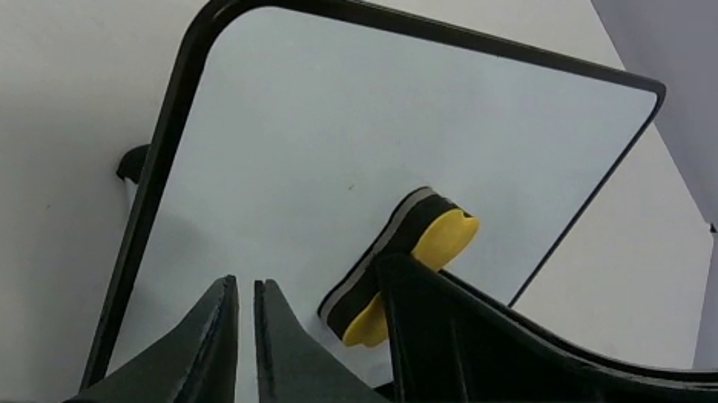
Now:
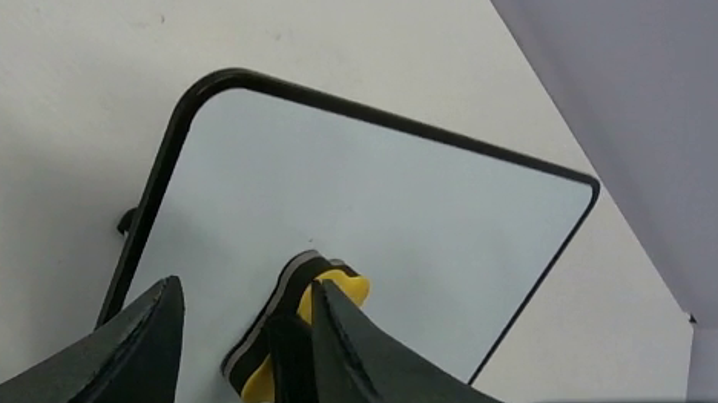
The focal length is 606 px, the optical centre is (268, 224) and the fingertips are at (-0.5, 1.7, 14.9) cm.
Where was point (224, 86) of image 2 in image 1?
[250, 4]
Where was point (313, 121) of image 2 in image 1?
[369, 42]
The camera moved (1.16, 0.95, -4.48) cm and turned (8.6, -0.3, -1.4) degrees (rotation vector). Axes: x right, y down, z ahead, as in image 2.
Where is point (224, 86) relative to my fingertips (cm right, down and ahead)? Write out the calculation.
Match in image 1: (250, 4)
Lens distortion: small
Corrected for the turn = (250, 4) rotated by (-8.6, 0.3, 1.4) degrees = (258, 102)
Disparity in x = 258 − 224 = 34 px
Pixels from centre = 258 − 268 = -10 px
Depth = (focal length × move right − pixels from centre × move ahead) ÷ disparity = (606 × 1.16 − (-10) × (-4.48)) ÷ 34 = (702.96 − 44.8) ÷ 34 = 658.16 ÷ 34 = 19.4 cm
Right of the camera = (x − centre x) × depth ÷ focal length = (224 − 268) × 19.4 ÷ 606 = -1.4 cm
Down from the camera = (y − centre y) × depth ÷ focal length = (86 − 224) × 19.4 ÷ 606 = -4.4 cm
From the fingertips = (right, down, depth) − fingertips = (-1.4, -4.4, 19.4) − (-0.5, 1.7, 14.9) = (-0.9, -6.1, 4.5) cm
Would closing now pinch that exact spot? no
